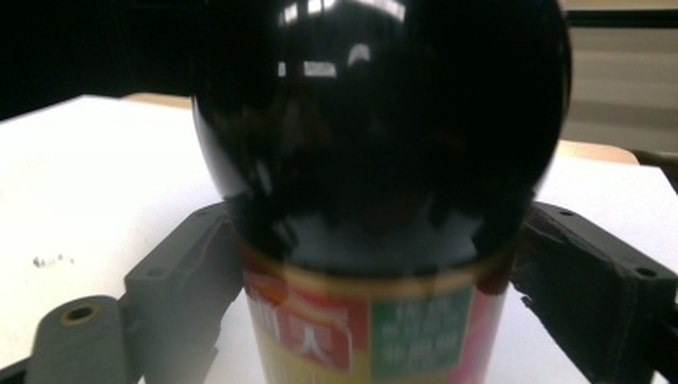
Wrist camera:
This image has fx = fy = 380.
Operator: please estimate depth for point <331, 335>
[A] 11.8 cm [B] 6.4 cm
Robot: [B] 6.4 cm
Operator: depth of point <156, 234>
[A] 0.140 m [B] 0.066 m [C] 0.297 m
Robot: [C] 0.297 m
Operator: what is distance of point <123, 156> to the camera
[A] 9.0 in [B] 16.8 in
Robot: [B] 16.8 in
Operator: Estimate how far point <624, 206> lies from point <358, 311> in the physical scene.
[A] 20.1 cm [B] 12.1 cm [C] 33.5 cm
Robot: [C] 33.5 cm
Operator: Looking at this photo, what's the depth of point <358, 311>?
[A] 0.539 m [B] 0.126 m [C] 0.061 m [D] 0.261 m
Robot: [C] 0.061 m
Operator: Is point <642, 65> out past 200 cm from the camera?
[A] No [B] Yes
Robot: [A] No
